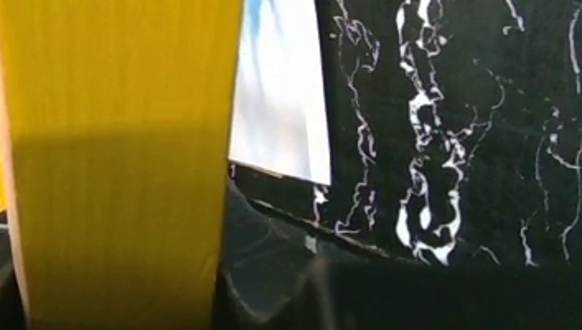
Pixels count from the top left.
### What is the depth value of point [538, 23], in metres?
0.361 metres.

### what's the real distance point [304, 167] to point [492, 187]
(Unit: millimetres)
128 millimetres.

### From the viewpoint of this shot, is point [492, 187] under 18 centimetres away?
Nope.

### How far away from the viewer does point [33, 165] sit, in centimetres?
6.9 centimetres.

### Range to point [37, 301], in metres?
0.079 metres.

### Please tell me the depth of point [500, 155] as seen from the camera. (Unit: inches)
15.8 inches.

